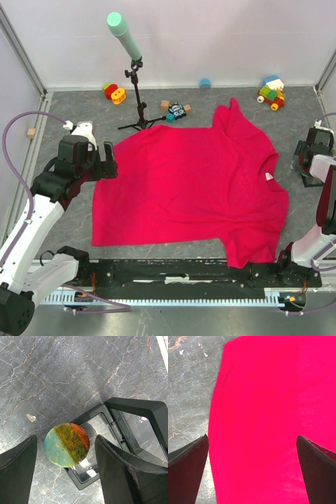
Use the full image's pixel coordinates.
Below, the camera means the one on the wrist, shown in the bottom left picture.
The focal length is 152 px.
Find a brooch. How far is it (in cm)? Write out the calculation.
Position in the image: (67, 445)
Opposite edges: (46, 434), (87, 455)
Apparent span = sqrt((87 - 46)^2 + (455 - 434)^2) = 46 px
Actual span ≈ 4.3 cm
Depth = focal length * actual span / apparent span = 152 * 4.3 / 46 = 14.2 cm
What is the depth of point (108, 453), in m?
0.100
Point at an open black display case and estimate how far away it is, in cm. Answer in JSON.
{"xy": [143, 416], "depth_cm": 9.8}
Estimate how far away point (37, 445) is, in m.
0.156
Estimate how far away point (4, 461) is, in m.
0.083
